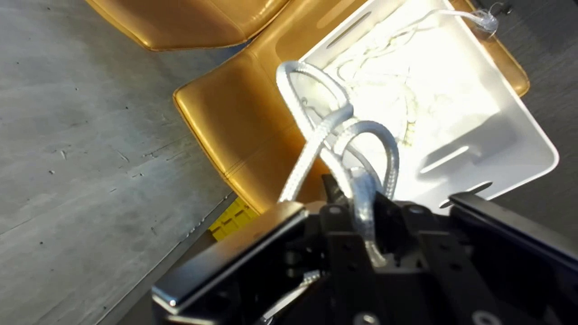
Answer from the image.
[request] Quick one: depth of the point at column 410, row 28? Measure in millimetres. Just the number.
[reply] 670
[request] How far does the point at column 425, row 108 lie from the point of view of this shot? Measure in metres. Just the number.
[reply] 0.693
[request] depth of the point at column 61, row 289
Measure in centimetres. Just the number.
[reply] 38.1
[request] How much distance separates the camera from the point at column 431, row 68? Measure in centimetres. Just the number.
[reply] 67.3
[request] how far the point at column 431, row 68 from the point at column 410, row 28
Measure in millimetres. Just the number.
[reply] 92
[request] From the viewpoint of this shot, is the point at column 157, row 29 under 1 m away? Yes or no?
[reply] yes
